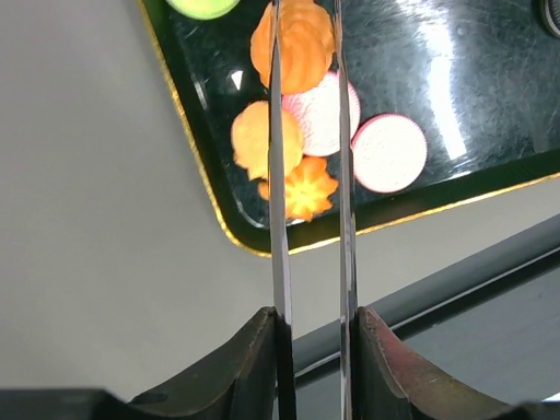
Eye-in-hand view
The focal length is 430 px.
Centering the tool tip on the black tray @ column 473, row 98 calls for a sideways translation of 9 cm to the right.
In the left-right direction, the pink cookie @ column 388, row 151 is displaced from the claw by 4 cm to the right.
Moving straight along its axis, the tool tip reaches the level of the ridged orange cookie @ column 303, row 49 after 10 cm.
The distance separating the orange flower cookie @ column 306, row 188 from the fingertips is 11 cm.
